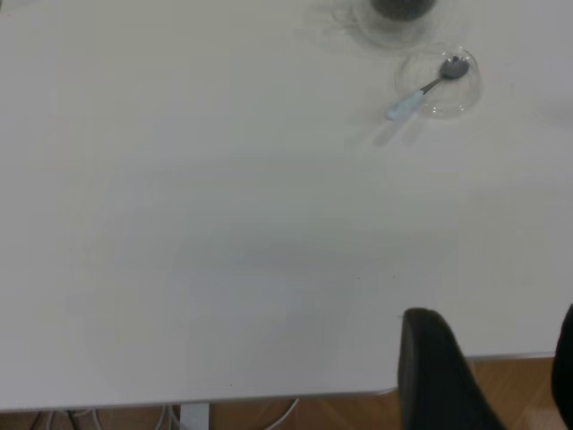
Need the closer of point (268, 371) and point (373, 167) to the camera.
Answer:
point (268, 371)
Point (334, 154): more than 900 mm from the lens or not? (Y/N)
Answer:
N
Point (470, 86) or point (301, 338): which one is farther away from the camera?
Answer:
point (470, 86)
How far does point (383, 202) lie from the point of view of this shot, in mm? No need to be exact.
Answer:
518
How far is point (373, 167) located from point (268, 371), in mm? No need to be exact.
Answer:
217
I want to know how far point (442, 107) is from the camera. [mm] No need to be exact.
Answer:
562
